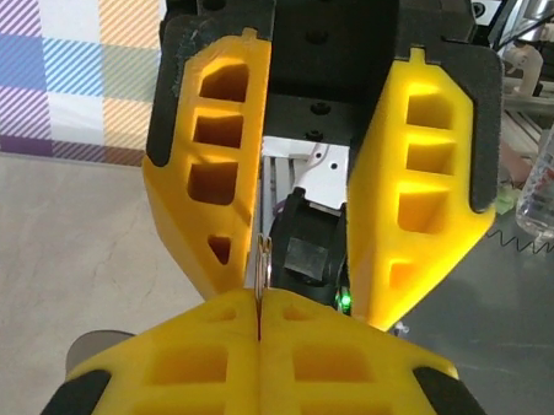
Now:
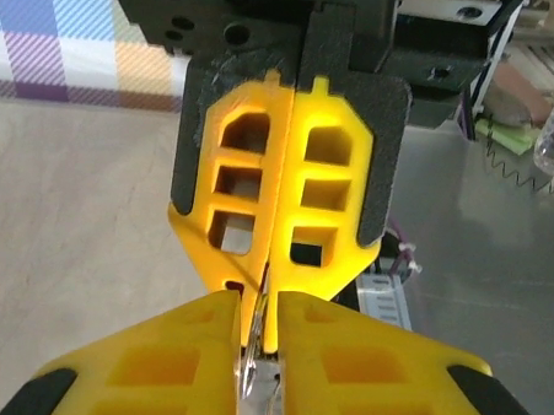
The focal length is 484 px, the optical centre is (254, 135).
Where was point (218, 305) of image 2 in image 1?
on the gripper
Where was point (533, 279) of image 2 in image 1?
[522, 341]
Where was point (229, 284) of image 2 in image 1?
moved
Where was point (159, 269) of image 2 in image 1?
[137, 328]
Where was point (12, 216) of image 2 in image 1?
out of view
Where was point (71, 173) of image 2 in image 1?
[51, 227]
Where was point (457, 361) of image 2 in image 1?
on the gripper
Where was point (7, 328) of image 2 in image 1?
out of view
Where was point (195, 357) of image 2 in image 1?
on the gripper
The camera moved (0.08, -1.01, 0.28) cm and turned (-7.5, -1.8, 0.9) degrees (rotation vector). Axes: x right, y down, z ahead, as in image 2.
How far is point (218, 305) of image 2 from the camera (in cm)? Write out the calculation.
Match in image 1: it moves with the camera, so can't triangulate
Depth by eye ≈ 8.3 cm
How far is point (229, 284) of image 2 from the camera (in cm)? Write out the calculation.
Match in image 1: it moved, so can't triangulate
Depth by eye ≈ 11.5 cm
